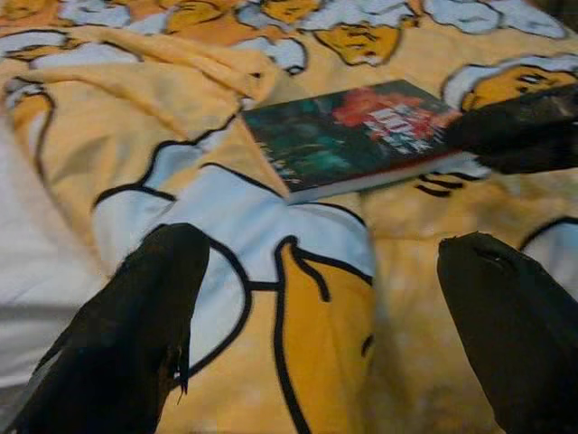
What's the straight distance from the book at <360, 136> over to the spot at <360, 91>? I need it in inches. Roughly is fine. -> 3 in
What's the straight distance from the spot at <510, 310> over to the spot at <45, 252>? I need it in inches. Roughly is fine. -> 14 in
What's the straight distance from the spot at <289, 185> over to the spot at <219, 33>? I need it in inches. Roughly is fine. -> 15 in
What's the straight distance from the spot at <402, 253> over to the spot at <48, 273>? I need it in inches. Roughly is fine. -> 11 in
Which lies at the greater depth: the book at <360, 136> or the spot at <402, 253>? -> the book at <360, 136>
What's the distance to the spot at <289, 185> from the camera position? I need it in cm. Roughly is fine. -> 27 cm
